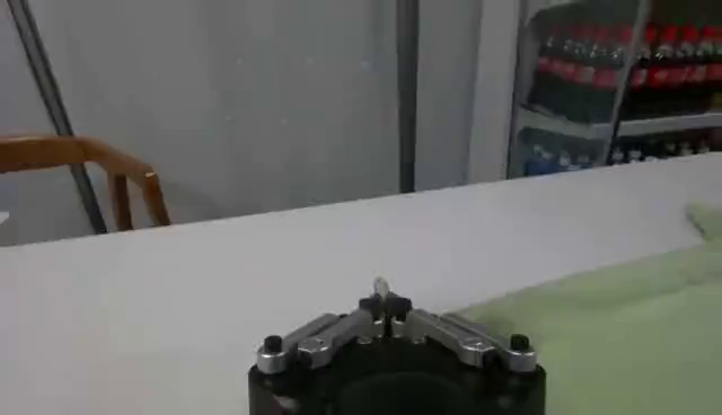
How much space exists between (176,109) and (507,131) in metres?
1.185

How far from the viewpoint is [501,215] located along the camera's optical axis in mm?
417

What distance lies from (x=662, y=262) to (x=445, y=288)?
0.202 m

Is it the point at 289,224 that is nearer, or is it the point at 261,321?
the point at 261,321

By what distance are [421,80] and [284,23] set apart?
0.553 metres

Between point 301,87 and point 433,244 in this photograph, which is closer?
point 433,244

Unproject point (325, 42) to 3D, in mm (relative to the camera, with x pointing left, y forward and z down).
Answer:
(132, 1335, -612)

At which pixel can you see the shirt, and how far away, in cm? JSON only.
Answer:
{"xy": [615, 332], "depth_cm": 25.5}

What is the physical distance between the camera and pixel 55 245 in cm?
38.4

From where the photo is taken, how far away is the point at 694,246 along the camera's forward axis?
35.0 centimetres

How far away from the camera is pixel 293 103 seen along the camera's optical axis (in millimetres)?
1391

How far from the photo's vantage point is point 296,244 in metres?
0.374

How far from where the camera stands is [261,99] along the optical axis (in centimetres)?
135.6

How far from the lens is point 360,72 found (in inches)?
55.57

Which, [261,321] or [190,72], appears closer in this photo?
[261,321]

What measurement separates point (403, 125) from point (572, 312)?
132.9 cm

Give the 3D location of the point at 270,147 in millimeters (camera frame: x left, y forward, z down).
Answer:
(354, 1434, -251)

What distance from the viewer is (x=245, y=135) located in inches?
54.79
